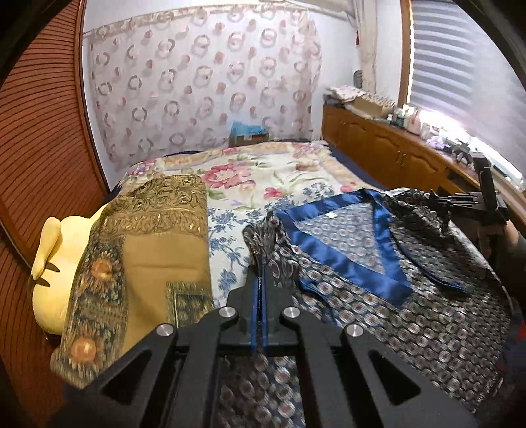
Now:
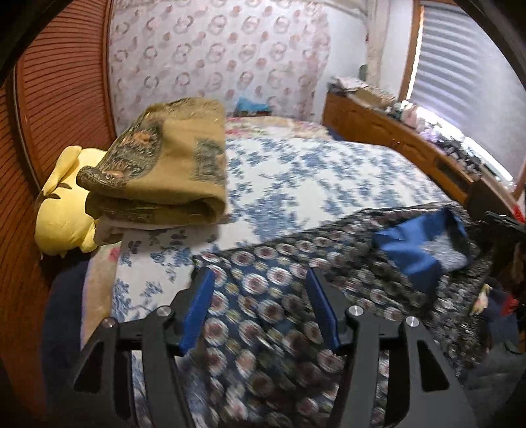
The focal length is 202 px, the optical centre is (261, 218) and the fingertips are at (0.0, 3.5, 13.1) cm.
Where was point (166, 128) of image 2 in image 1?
[127, 263]
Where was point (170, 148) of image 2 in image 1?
[138, 305]
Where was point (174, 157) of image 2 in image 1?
[146, 320]
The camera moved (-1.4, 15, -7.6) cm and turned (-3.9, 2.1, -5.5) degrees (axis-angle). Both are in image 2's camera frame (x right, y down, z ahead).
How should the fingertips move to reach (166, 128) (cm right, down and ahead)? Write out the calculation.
Same point in image 1: (127, 263)
Lens distortion: too large to triangulate
Depth ~ 25.0 cm
Right of the camera ~ -13.7 cm
Down from the camera ~ -13.0 cm
From the fingertips = (right, down, depth) - fingertips = (-13.7, -13.0, 25.0) - (0.0, 3.5, 13.1) = (-13.7, -16.5, 11.9) cm
Between the fingers? no
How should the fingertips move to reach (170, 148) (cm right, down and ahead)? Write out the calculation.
Same point in image 1: (138, 305)
Lens distortion: too large to triangulate
Depth ~ 23.3 cm
Right of the camera ~ -11.8 cm
Down from the camera ~ -9.0 cm
From the fingertips = (right, down, depth) - fingertips = (-11.8, -9.0, 23.3) - (0.0, 3.5, 13.1) = (-11.8, -12.5, 10.2) cm
Between the fingers? no
